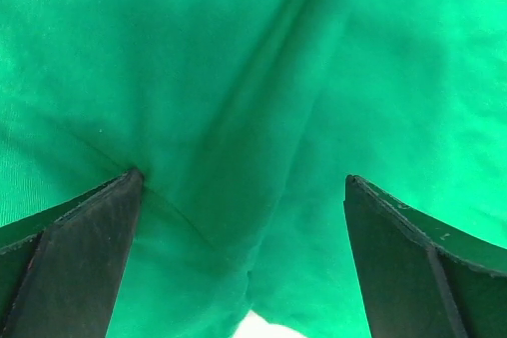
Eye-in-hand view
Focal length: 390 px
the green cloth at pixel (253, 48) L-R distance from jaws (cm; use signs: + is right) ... +0.5
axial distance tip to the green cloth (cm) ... 3.3
